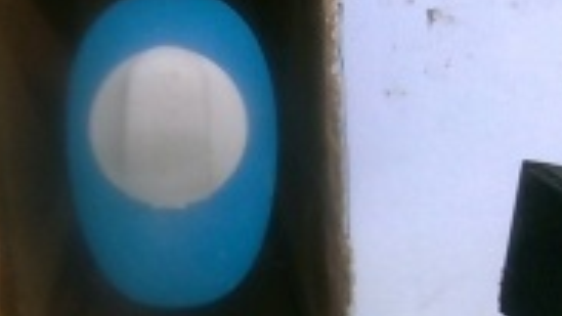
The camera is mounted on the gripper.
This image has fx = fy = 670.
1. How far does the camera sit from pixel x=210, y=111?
13.1 cm or so.
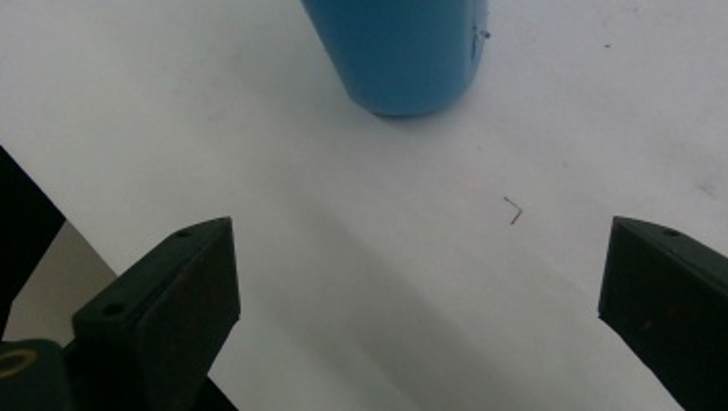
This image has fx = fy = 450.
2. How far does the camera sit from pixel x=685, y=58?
13.2 cm or so.
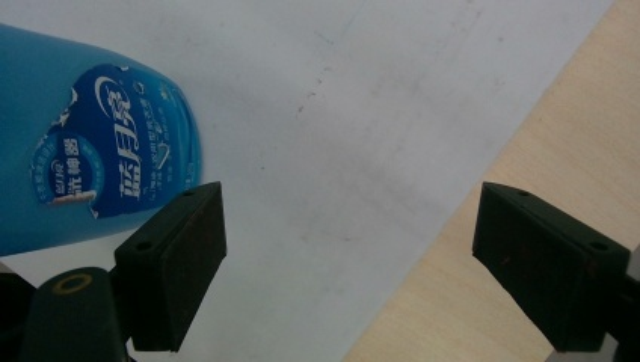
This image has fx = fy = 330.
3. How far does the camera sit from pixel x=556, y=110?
21.8 cm or so.
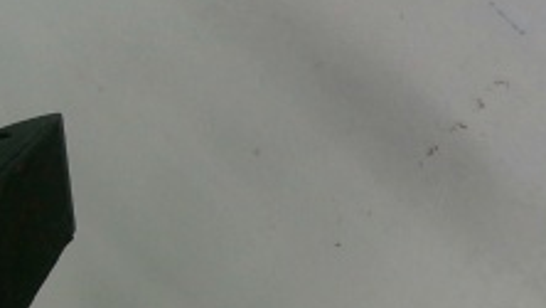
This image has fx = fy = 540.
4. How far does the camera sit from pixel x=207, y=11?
17.3 cm or so.
